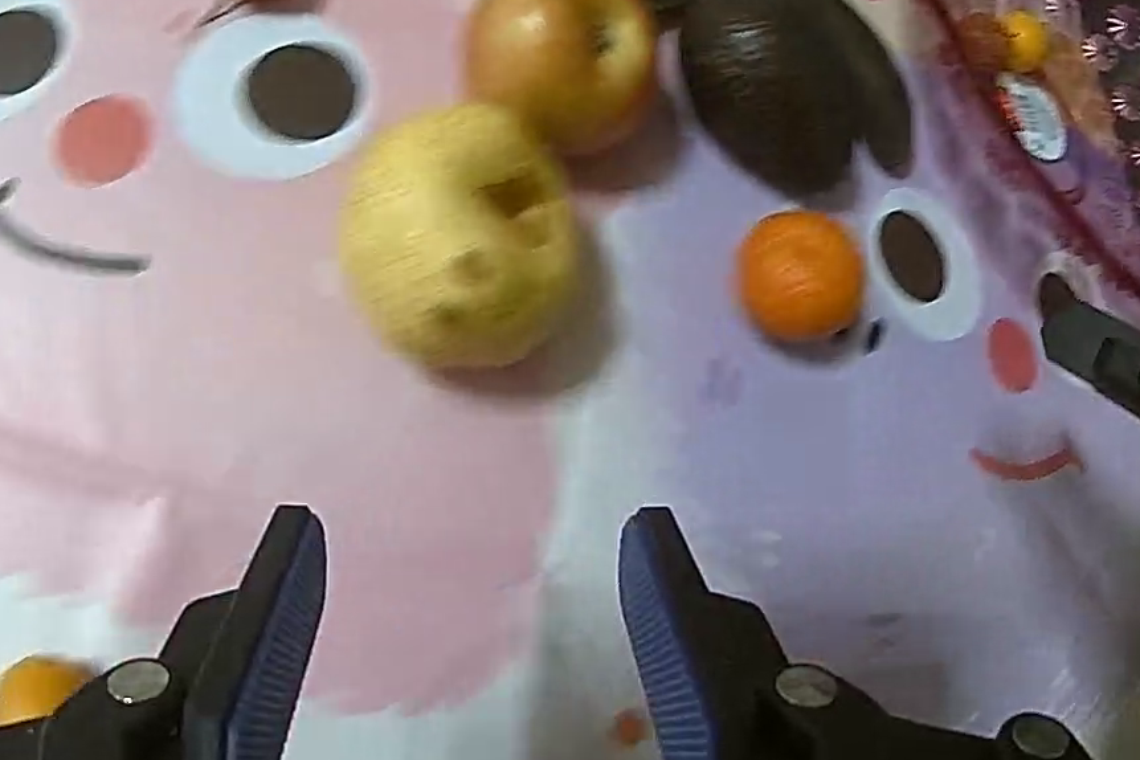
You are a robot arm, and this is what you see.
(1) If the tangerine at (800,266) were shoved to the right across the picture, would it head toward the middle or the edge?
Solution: the edge
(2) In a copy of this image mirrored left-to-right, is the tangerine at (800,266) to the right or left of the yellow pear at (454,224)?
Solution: left
